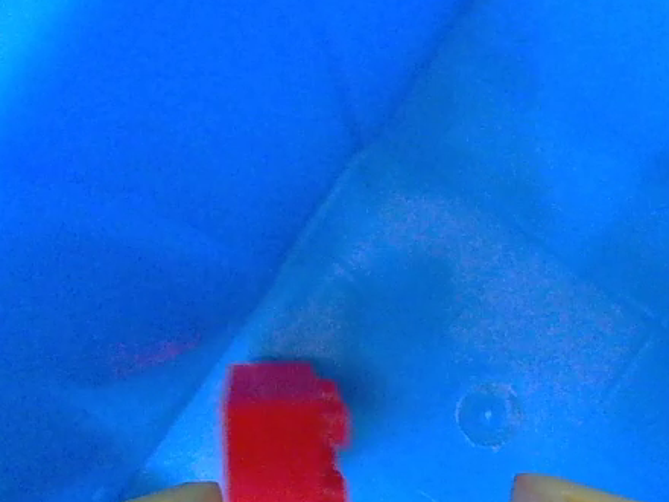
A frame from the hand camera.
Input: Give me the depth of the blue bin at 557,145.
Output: 5.7 inches
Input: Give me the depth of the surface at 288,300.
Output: 5.8 inches
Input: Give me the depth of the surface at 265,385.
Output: 4.9 inches
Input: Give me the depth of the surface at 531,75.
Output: 5.7 inches
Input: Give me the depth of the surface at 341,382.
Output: 5.7 inches
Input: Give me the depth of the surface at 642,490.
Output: 5.4 inches
